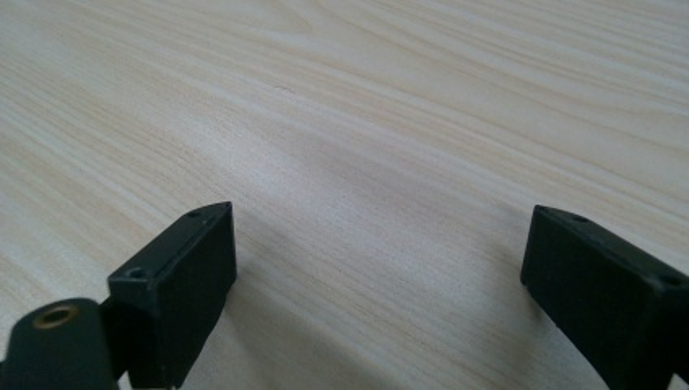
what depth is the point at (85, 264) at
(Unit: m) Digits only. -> 0.103
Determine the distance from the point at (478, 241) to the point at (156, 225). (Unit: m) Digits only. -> 0.100
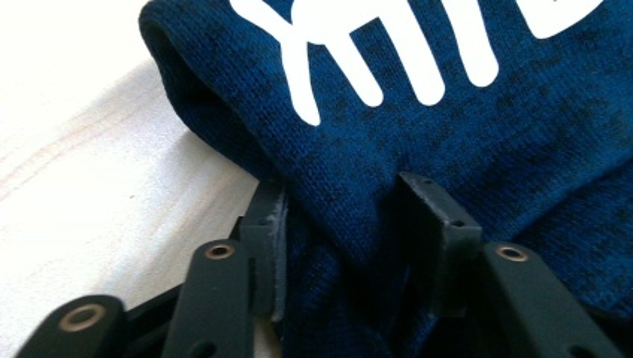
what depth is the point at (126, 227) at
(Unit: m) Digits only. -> 0.099
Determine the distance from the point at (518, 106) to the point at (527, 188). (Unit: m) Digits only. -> 0.031
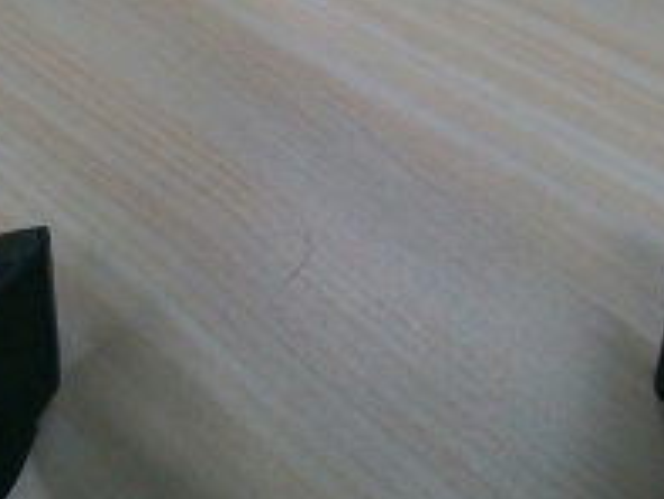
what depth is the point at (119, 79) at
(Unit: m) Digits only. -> 0.124
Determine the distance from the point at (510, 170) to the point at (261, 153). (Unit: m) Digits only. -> 0.041
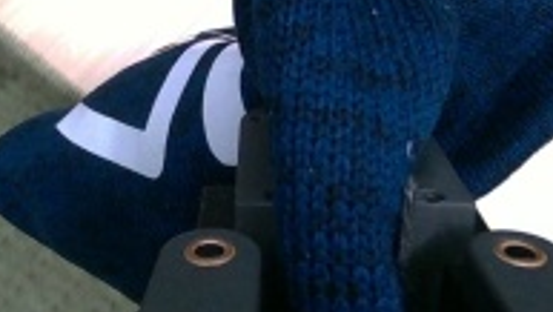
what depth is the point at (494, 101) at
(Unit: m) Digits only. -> 0.140
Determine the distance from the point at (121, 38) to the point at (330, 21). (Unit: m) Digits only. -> 0.370
